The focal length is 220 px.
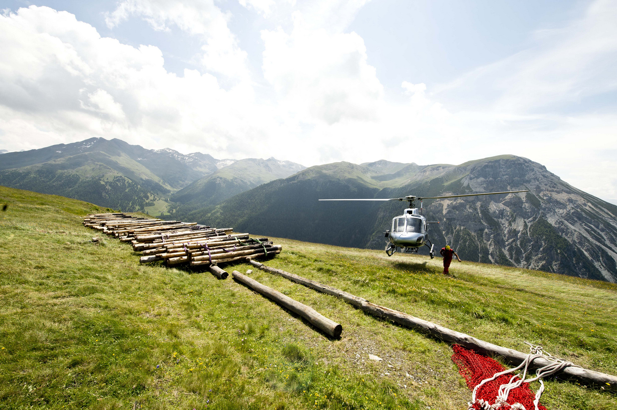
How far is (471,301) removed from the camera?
1112 centimetres

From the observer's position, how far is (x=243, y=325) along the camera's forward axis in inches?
328

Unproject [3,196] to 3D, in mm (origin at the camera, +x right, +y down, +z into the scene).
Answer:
(-40611, -1089, 29266)

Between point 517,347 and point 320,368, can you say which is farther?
point 517,347

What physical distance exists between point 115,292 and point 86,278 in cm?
164

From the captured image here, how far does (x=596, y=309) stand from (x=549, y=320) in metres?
5.05

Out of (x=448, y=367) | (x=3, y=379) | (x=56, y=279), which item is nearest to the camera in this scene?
(x=3, y=379)

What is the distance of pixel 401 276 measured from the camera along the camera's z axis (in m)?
15.1

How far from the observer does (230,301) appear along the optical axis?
10.4 m

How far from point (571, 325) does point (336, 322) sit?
32.4 ft

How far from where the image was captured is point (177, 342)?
667cm

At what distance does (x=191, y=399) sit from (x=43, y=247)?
1408 cm

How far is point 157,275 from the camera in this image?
12.2 meters

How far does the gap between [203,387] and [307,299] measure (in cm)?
640

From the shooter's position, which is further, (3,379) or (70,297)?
(70,297)

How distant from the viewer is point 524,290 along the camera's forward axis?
1560cm

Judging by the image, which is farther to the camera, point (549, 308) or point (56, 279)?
point (549, 308)

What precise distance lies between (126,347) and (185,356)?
1491 millimetres

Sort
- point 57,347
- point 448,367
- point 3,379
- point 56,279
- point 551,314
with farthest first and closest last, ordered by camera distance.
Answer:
1. point 551,314
2. point 56,279
3. point 448,367
4. point 57,347
5. point 3,379

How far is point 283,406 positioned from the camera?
16.7ft

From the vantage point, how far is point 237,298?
10883 mm

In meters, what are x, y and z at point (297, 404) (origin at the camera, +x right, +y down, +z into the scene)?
(-0.25, 4.70, 5.18)

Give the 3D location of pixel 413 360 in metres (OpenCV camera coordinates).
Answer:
(3.40, 5.04, 7.09)
